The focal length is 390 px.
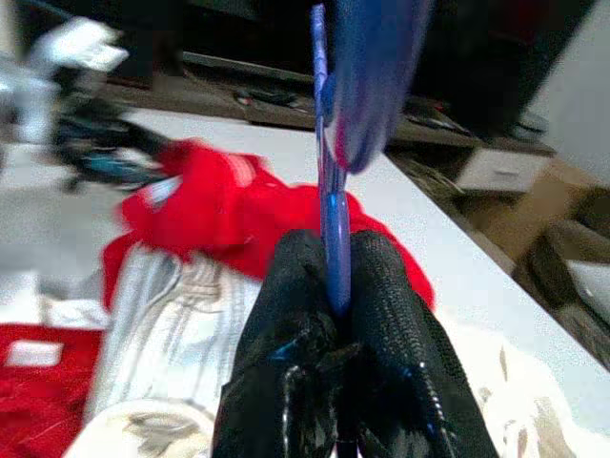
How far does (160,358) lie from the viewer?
0.824 ft

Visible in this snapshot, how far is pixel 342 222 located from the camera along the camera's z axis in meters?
0.069

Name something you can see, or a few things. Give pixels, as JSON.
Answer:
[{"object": "blue bar", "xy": [331, 230]}]

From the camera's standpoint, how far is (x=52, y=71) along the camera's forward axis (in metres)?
0.258

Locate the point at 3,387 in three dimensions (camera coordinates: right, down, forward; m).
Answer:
(-0.199, 0.104, 0.253)

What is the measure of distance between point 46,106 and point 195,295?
16.7 cm

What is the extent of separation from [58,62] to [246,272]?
196 mm

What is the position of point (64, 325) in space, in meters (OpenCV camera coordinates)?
(-0.195, 0.078, 0.309)

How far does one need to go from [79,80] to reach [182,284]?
16.4cm

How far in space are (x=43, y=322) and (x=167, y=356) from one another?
130 mm

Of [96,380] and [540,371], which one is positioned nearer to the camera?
[96,380]

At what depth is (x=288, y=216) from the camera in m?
0.291

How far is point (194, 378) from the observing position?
9.63 inches

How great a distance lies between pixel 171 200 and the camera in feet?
0.922

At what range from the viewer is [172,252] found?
0.952 ft

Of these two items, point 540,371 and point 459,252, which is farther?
point 459,252

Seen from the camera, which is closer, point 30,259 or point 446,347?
point 446,347

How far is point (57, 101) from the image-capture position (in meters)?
0.268
